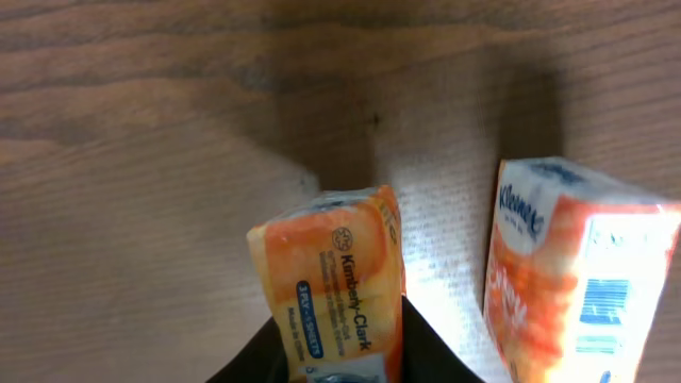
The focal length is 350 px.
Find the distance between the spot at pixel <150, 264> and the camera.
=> 15.4cm from the camera.
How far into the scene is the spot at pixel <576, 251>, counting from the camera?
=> The depth is 8.7cm.
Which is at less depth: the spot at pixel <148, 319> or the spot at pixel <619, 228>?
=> the spot at pixel <619, 228>
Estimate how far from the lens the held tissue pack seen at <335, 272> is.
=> Around 6.4cm.
